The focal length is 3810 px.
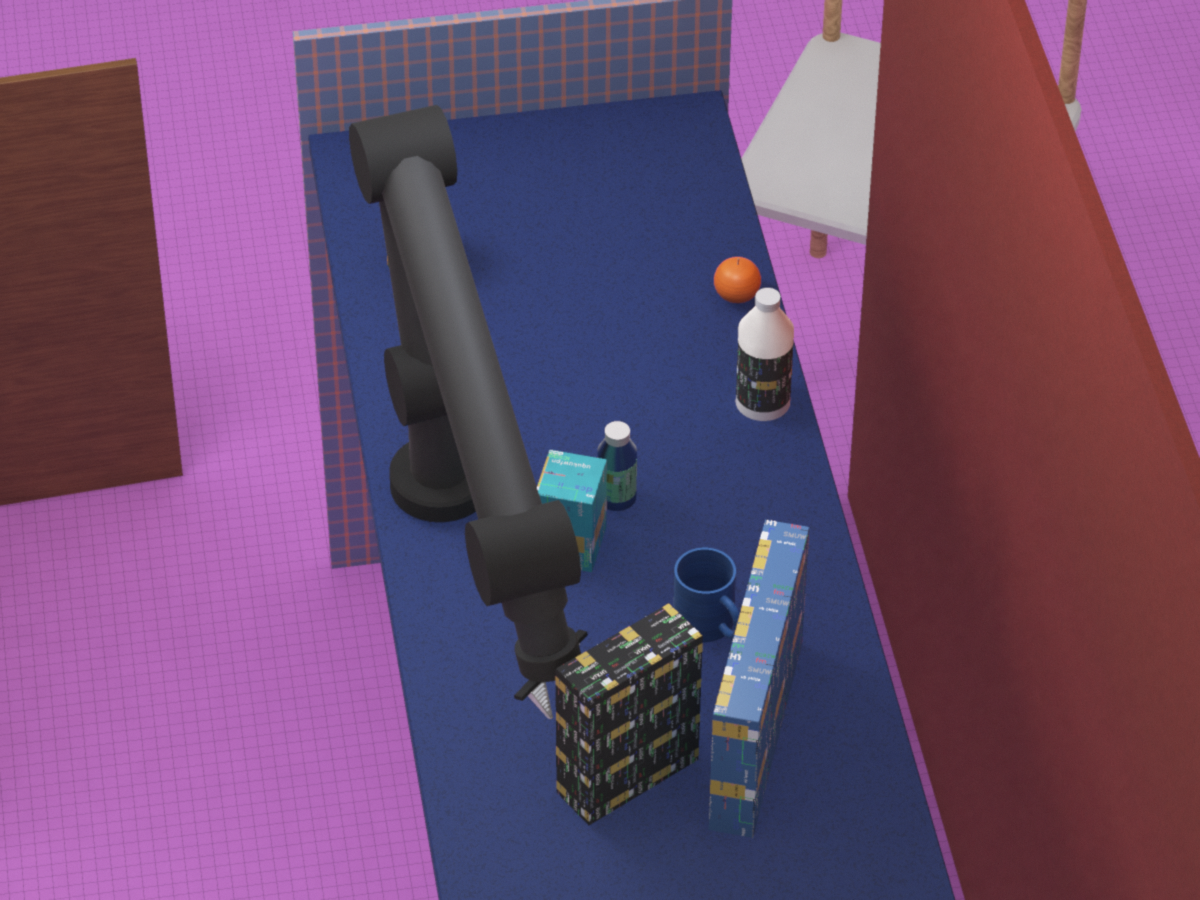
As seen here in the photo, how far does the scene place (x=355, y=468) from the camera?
18.387ft

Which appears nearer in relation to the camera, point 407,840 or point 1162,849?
point 1162,849

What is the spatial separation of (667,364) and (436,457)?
388mm

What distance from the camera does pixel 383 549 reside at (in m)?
4.605

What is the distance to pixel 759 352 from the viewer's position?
15.326ft

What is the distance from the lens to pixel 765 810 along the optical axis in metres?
4.330

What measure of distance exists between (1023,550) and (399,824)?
1150 millimetres

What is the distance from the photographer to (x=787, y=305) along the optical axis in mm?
6151

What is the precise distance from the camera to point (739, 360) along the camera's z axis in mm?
4711

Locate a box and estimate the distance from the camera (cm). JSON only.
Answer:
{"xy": [578, 498], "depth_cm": 449.8}

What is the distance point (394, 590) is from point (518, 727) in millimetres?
260

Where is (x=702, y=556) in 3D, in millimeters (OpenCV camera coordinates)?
(121, 126, 4498)

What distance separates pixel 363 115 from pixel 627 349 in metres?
0.550

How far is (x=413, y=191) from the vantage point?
4.350 meters

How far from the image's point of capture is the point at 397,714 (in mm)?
5556

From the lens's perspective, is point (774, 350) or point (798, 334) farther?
point (798, 334)

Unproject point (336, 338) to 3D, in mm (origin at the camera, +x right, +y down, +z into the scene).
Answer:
(-374, -158, 5407)

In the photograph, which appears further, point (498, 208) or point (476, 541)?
point (498, 208)
